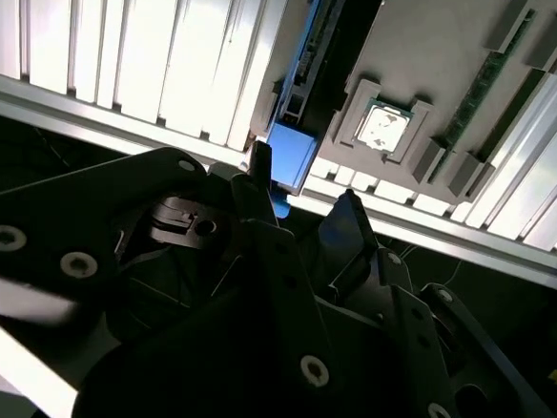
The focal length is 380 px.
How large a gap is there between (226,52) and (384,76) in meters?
0.127

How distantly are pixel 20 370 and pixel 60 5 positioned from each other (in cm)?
31.9

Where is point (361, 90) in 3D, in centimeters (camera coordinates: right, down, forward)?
(6.4, -9.2, 29.6)

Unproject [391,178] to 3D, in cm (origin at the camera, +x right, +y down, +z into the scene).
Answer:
(10.1, -2.7, 34.0)

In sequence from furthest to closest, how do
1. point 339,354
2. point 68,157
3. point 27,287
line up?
point 68,157
point 339,354
point 27,287

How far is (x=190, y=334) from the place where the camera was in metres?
0.069

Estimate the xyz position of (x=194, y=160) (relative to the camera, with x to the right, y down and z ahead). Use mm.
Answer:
(-25, -14, 111)

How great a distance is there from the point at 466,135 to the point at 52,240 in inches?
12.85

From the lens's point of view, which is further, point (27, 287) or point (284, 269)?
point (284, 269)

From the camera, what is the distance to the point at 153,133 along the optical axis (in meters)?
0.336

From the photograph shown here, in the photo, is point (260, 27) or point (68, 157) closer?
point (260, 27)

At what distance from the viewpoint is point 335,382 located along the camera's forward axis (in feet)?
0.212

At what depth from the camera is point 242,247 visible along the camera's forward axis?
0.096 metres

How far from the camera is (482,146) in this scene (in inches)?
12.63

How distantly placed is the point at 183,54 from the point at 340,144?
0.147 metres

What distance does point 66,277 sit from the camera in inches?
2.48

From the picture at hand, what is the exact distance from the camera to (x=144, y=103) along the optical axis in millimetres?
324

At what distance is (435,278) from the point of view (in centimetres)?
145.5

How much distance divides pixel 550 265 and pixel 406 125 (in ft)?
0.757

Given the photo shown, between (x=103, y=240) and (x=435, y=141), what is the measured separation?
29.7 cm

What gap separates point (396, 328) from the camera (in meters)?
0.087

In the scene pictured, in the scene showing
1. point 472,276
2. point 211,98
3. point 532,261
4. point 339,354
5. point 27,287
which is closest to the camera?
point 27,287
